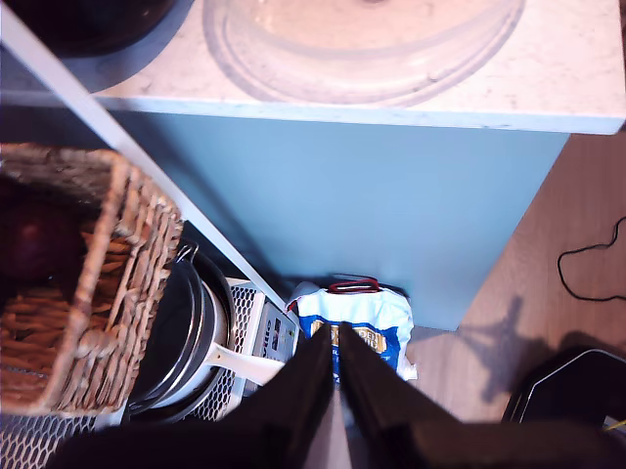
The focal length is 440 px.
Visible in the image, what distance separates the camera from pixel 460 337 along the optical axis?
110.2 centimetres

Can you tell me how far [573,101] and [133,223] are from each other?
1.110 feet

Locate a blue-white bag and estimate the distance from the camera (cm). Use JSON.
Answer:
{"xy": [367, 323], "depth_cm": 87.2}

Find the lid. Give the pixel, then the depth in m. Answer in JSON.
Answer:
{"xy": [362, 50], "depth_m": 0.360}

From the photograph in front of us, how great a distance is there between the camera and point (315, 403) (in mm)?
95

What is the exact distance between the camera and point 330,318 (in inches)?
34.95

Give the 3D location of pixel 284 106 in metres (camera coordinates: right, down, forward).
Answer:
(-0.032, -0.111, 0.356)

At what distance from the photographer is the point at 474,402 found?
3.427 ft

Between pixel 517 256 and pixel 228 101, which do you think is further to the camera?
pixel 517 256

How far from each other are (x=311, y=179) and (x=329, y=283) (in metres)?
0.458

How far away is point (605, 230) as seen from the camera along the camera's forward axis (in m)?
1.129

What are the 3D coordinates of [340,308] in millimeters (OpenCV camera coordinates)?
(32, 126, 858)

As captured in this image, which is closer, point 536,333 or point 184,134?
point 184,134

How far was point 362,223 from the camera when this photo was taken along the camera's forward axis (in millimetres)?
575

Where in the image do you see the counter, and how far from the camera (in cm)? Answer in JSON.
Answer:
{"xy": [567, 88], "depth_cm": 31.7}

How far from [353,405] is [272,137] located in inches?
13.58

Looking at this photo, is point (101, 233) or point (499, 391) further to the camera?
point (499, 391)

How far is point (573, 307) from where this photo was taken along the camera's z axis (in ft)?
3.544

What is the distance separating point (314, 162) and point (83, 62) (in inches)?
9.05

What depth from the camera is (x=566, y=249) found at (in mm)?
1129
